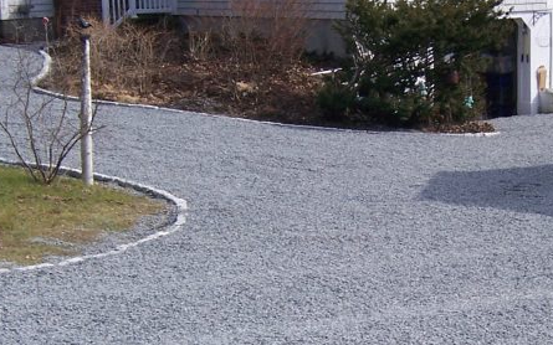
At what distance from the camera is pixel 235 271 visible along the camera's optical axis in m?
11.5

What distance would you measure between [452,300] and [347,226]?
320 cm

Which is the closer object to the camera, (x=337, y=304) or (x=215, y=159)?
(x=337, y=304)

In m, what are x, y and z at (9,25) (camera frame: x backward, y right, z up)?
(-30.33, -5.67, 3.12)

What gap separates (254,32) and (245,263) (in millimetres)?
13171

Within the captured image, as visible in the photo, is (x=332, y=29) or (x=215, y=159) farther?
(x=332, y=29)

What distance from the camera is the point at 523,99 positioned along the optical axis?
24.3 metres

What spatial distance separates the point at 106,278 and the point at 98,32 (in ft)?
45.0

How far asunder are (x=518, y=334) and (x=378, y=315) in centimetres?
111

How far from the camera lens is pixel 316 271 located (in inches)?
449

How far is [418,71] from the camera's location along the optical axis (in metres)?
21.5

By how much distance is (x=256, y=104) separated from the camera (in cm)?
2225

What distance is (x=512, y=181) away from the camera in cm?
1608

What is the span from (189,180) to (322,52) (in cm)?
1144

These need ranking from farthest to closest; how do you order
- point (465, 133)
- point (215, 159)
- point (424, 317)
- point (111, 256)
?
point (465, 133) → point (215, 159) → point (111, 256) → point (424, 317)

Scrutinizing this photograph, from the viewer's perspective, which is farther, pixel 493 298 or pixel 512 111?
pixel 512 111

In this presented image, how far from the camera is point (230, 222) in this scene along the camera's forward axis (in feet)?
44.5

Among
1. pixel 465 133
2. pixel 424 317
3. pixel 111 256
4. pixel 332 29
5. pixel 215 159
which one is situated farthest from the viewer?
pixel 332 29

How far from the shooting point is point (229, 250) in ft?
40.4

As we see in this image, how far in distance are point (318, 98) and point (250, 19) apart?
3759 millimetres

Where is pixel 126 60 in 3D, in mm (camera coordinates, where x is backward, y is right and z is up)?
(-24127, -2557, 1914)

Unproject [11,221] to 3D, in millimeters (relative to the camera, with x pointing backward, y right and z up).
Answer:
(-13202, -2471, -467)

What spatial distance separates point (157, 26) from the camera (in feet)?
96.9
